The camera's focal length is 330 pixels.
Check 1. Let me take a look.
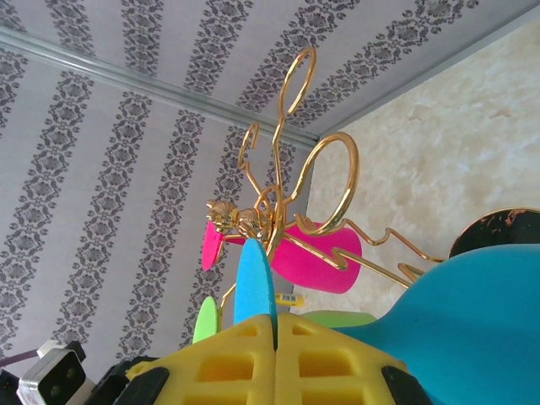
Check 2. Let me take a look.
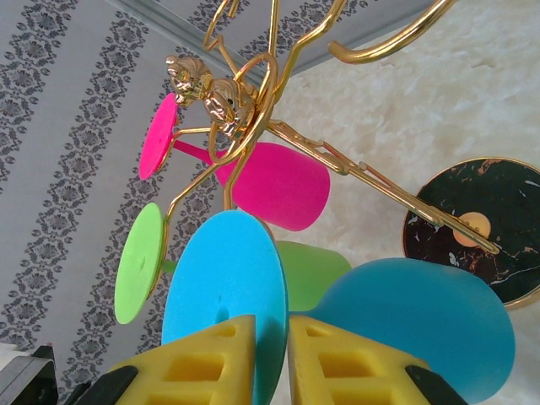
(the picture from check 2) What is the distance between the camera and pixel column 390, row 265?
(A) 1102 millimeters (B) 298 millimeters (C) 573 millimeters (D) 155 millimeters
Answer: (D)
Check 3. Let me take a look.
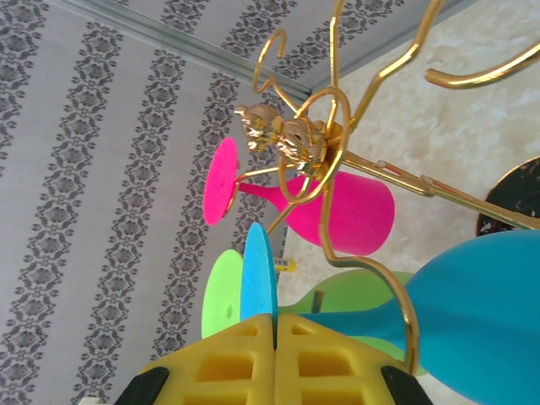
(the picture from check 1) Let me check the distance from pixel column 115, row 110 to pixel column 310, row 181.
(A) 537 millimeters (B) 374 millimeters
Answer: (A)
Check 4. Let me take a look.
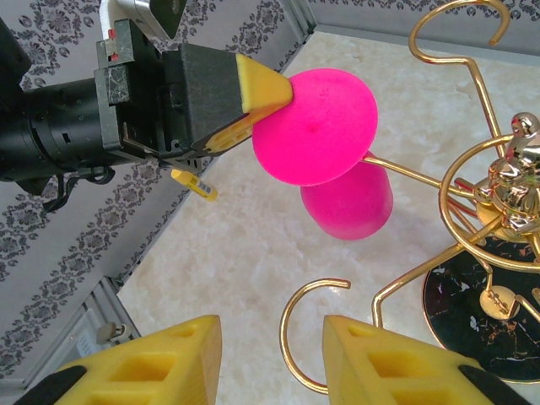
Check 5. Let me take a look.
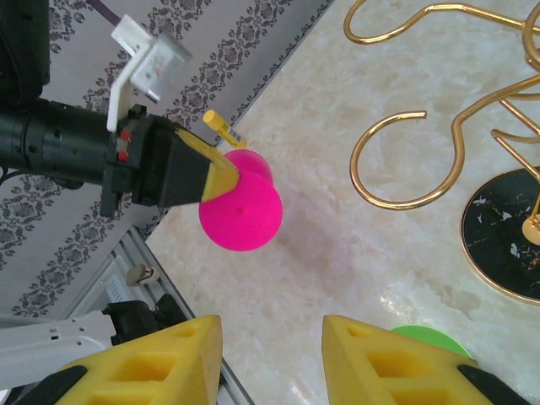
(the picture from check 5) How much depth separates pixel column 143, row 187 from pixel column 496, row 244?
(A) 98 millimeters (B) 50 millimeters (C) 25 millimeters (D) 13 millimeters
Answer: (A)
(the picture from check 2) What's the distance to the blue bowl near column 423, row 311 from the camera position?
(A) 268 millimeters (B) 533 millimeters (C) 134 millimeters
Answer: (C)
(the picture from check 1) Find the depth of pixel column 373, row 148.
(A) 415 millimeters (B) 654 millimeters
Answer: (B)
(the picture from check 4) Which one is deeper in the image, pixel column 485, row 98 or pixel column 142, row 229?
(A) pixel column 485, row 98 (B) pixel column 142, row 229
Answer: (B)
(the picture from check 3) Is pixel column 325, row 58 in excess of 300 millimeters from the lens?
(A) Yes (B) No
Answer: (A)
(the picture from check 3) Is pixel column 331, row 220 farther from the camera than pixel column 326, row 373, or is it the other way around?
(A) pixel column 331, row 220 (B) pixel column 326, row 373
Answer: (A)
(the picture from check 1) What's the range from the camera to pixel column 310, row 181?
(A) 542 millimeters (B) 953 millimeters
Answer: (B)
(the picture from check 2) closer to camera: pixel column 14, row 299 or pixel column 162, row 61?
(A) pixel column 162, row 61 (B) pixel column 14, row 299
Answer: (B)
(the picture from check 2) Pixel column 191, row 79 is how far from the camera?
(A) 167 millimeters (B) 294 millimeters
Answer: (A)
